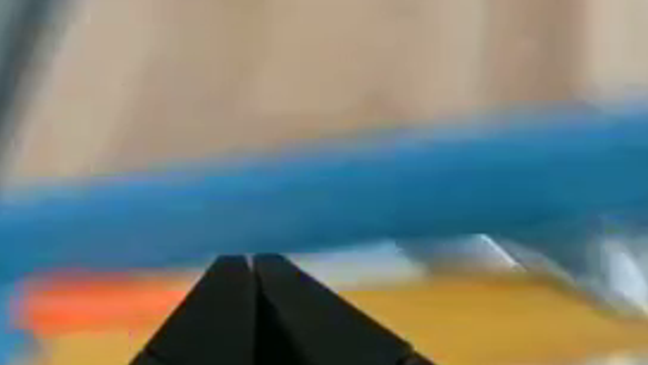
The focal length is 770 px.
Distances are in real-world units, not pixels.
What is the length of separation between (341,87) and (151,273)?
0.08m

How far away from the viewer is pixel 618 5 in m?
0.22

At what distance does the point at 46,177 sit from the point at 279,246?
93 mm

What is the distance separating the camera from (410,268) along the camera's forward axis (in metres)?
0.19

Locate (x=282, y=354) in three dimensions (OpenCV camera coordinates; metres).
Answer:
(-0.005, 0.018, 0.083)

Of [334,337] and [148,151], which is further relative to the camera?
[148,151]

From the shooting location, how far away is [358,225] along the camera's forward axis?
194 millimetres

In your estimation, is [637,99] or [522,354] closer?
[522,354]

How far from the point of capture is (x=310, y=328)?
0.08 metres

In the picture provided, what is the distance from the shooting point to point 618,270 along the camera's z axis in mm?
175

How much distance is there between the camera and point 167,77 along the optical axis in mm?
252

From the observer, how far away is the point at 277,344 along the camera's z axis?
0.277ft

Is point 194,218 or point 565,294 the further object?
point 194,218

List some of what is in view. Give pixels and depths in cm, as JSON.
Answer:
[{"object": "tray", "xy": [406, 184], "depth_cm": 18.8}]

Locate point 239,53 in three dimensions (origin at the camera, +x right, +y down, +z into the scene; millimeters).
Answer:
(-28, -42, 250)

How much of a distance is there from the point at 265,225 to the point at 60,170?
8.6 centimetres

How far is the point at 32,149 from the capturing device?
0.826 ft

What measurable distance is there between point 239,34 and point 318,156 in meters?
0.08
